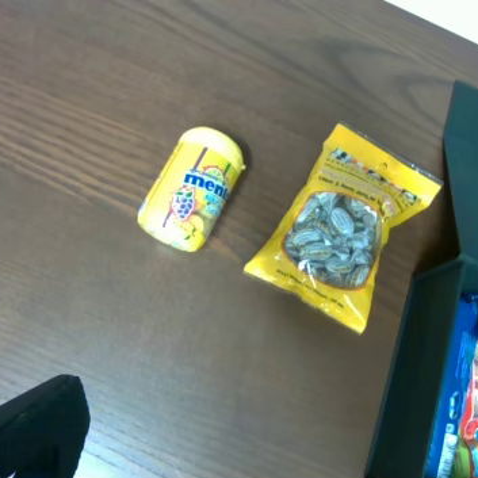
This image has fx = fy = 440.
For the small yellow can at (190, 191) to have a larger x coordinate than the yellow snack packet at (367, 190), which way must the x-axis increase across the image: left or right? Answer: left
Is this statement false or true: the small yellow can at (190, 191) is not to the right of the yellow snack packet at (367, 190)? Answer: true
